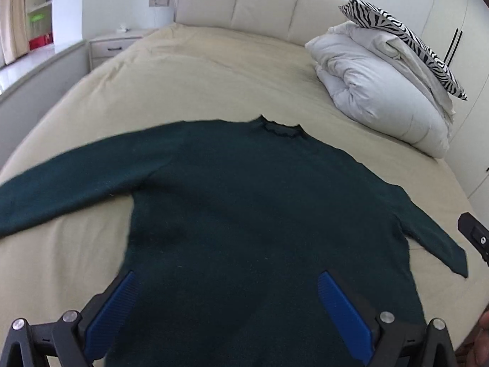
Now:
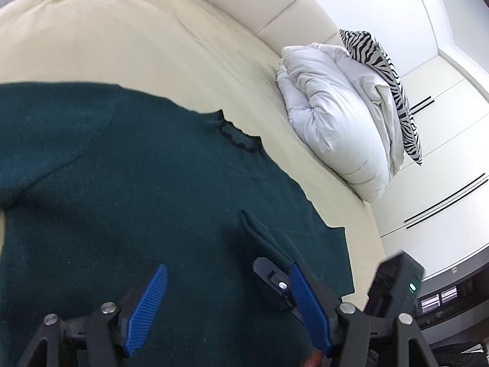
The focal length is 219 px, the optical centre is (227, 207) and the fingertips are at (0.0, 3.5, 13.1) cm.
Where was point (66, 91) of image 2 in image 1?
[152, 132]
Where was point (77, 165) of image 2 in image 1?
[171, 165]
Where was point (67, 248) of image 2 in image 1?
[173, 205]
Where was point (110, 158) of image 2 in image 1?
[191, 159]
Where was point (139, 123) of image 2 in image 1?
[204, 138]
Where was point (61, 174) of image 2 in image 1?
[163, 170]
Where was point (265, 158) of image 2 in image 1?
[308, 138]
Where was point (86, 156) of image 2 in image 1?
[176, 160]
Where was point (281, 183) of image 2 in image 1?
[328, 154]
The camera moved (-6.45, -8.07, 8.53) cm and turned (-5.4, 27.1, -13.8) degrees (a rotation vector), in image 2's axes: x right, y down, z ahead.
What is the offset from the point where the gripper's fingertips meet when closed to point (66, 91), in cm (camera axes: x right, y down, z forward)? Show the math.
In image 1: (152, 132)
Lens distortion: too large to triangulate
Depth by eye: about 14.6 cm
Right of the camera: about -15.6 cm
Down from the camera: about -11.2 cm
Offset = (right, down, depth) - fingertips = (-15.6, -11.2, 14.6) - (0.0, 3.5, 13.1) = (-15.6, -14.7, 1.5) cm
Between the fingers? no
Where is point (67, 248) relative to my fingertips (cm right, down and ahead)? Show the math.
In image 1: (173, 205)
Lens distortion: too large to triangulate
Depth by eye: about 11.2 cm
Right of the camera: about -10.4 cm
Down from the camera: about 2.6 cm
Offset = (right, down, depth) - fingertips = (-10.4, 2.6, 11.2) - (0.0, 3.5, 13.1) = (-10.4, -0.9, -1.9) cm
Between the fingers? no
